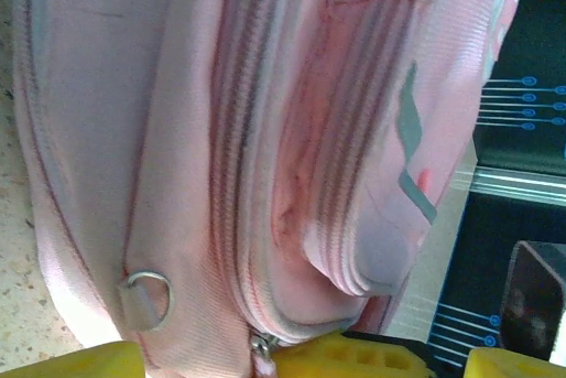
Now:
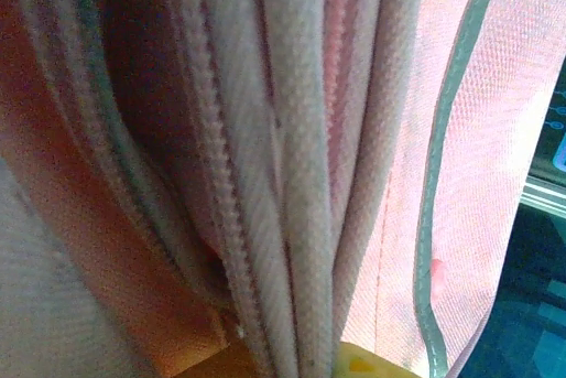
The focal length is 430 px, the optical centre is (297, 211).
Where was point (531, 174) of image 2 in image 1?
[545, 173]
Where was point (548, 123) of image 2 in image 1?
[550, 121]
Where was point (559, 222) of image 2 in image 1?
out of view
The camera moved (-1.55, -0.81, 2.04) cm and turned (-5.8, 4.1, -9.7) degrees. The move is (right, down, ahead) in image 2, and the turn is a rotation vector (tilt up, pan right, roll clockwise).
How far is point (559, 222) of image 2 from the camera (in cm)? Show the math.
In image 1: out of view, so can't triangulate
Estimated depth ≈ 75.2 cm
